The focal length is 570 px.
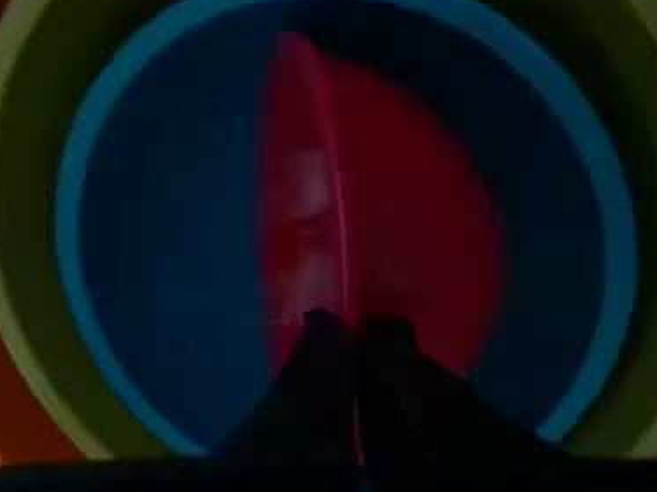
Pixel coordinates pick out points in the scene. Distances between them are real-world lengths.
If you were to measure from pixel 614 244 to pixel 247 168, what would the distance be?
0.323 feet

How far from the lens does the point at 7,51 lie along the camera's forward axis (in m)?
0.141

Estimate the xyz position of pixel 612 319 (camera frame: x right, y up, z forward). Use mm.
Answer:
(65, -17, 131)

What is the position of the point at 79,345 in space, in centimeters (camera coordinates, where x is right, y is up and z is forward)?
(-7.7, -3.1, 17.4)

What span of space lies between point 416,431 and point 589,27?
9.9 cm

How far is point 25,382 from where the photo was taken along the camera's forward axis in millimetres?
171

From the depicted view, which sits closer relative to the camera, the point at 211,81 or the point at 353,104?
the point at 353,104

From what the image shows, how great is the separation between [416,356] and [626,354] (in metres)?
0.076

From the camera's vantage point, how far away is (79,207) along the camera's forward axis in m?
0.164

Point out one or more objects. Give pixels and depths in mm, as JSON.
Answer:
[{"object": "pink bowl", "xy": [407, 198], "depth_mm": 107}]

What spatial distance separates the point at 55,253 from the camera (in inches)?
6.72

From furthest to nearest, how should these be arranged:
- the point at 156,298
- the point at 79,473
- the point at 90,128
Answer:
the point at 156,298, the point at 90,128, the point at 79,473

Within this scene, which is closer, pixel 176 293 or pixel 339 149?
pixel 339 149

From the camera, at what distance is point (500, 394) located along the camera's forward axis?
0.143m

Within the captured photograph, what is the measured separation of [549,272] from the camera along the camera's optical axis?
137mm

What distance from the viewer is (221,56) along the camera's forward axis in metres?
0.154

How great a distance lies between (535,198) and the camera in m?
0.137

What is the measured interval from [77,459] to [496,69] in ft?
0.547
